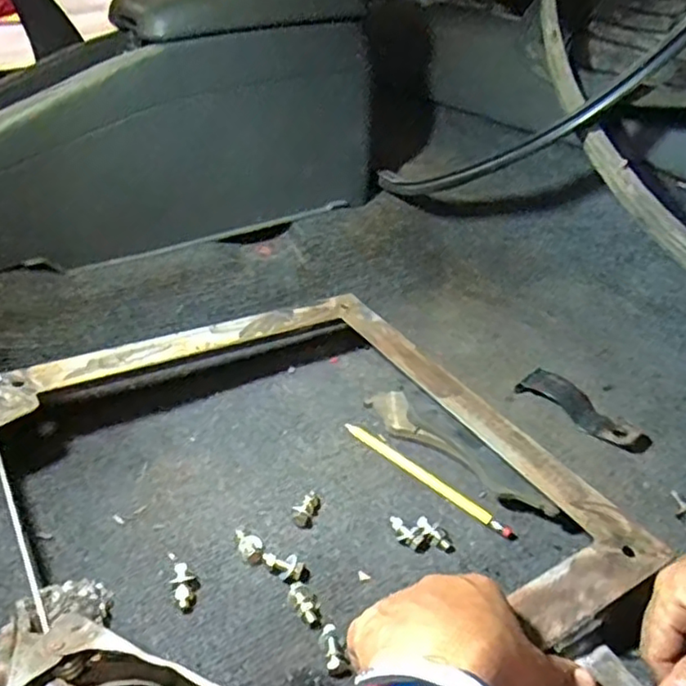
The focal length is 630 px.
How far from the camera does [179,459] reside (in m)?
0.56

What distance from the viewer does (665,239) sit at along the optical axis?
0.57 metres

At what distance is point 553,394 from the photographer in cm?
62.2

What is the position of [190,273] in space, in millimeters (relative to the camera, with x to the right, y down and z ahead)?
(-157, -71, 653)

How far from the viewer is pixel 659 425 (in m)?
0.62

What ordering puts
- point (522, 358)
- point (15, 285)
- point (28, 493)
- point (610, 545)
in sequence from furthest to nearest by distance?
1. point (522, 358)
2. point (15, 285)
3. point (28, 493)
4. point (610, 545)

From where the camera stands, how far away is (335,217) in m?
0.75

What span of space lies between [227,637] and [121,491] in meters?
0.16

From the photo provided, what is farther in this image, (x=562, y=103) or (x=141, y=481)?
(x=562, y=103)

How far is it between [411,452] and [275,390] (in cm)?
15.8

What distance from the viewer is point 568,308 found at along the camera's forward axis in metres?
0.75

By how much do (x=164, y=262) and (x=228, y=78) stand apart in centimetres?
19.8

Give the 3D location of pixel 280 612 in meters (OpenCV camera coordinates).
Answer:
(-0.043, 0.187, 0.441)

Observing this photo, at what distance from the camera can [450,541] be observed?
48.9 cm

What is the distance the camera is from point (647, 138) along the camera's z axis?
24.92 inches

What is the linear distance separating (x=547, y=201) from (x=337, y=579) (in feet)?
1.70

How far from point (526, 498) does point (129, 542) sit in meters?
0.31

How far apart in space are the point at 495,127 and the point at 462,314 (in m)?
0.25

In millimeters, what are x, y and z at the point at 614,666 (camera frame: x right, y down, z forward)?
(158, 189, 370)

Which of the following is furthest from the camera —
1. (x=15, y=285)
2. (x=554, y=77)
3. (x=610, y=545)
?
(x=554, y=77)

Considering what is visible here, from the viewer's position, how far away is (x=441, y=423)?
1.859ft

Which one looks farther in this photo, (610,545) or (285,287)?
(285,287)
